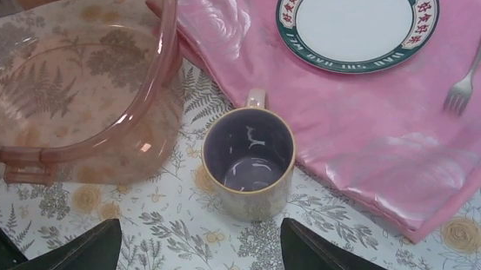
the fork lateral displacement relative to the gripper = Right 30.4 cm.
end effector to the fork axial = 25.8 cm.
the blue-rimmed plate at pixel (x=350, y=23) side relative to gripper (left/right) = Right.
tool tip to the blue-rimmed plate along axis = 37.7 cm.
